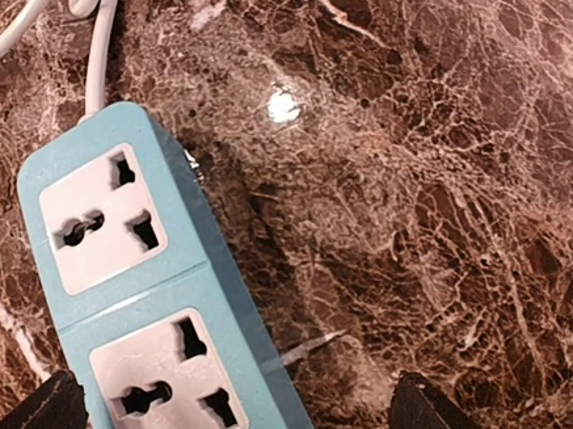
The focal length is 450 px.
### Quick one: is the teal plastic power strip leftward of the tool tip?
1) Yes 2) No
1)

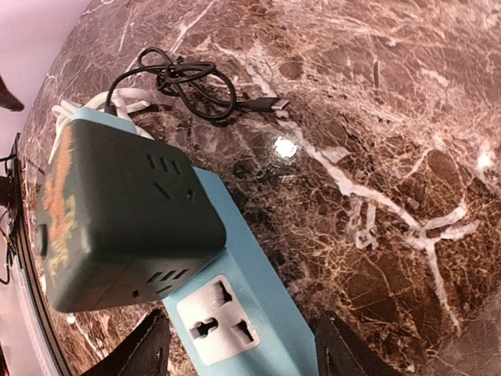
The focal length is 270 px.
### Quick one: is the square dark green socket block leftward of the tool tip?
1) No 2) Yes
2)

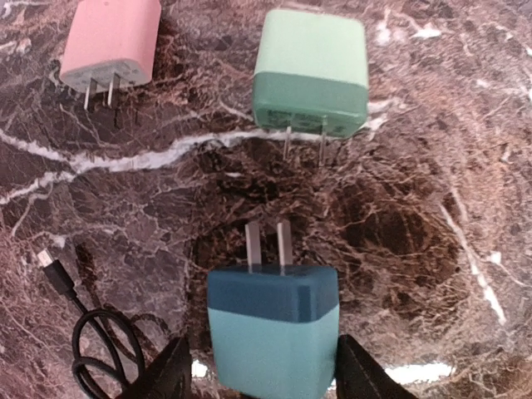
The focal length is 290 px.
### Quick one: is the pink plug leftward of the tool tip?
1) Yes 2) No
1)

